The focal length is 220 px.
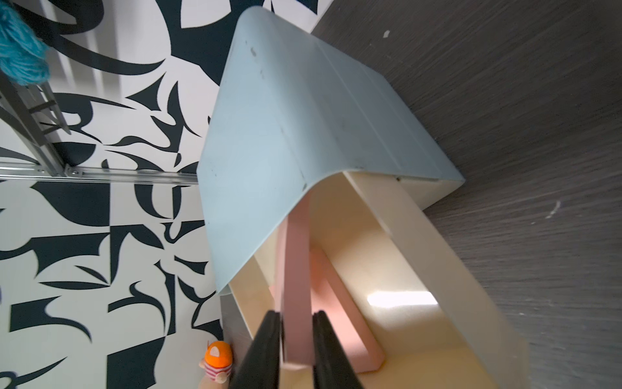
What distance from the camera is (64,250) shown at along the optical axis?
0.59m

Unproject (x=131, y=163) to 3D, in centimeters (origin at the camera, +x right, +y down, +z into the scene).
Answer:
(-52.4, -9.4, 67.8)

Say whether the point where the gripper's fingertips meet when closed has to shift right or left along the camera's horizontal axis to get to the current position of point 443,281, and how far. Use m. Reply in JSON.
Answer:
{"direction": "right", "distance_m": 0.060}

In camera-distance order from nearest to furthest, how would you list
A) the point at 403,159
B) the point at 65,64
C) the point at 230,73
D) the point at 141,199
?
the point at 403,159
the point at 230,73
the point at 65,64
the point at 141,199

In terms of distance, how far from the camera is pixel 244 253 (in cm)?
14.6

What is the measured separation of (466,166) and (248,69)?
0.19 meters

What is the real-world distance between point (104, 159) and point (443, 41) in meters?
0.82

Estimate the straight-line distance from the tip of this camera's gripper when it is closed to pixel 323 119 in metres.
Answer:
0.09

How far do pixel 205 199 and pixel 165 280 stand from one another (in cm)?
63.9

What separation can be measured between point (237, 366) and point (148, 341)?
79.1 centimetres

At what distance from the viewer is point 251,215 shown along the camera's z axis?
136mm

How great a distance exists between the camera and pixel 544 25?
0.15 m

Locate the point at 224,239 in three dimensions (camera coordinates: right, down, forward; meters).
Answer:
(-0.061, 0.033, 0.177)

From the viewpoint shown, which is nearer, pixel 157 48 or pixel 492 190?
pixel 492 190

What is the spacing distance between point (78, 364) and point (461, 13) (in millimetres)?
948

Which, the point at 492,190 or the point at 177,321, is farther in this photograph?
the point at 177,321

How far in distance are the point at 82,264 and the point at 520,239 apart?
89.0cm

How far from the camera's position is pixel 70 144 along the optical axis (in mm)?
544

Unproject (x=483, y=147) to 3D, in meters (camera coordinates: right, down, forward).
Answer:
(0.148, -0.036, 0.175)

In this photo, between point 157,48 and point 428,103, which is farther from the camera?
point 157,48

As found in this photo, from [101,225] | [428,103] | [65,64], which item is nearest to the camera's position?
[428,103]

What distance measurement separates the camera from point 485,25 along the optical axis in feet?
0.57

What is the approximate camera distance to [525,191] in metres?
0.15

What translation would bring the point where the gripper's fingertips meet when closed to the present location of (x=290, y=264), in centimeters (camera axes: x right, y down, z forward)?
(-0.5, -2.2, 0.2)

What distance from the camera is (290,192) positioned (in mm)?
101

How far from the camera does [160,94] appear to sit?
455 millimetres

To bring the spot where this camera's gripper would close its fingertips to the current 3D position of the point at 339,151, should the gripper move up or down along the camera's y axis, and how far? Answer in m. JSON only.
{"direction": "up", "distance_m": 0.070}
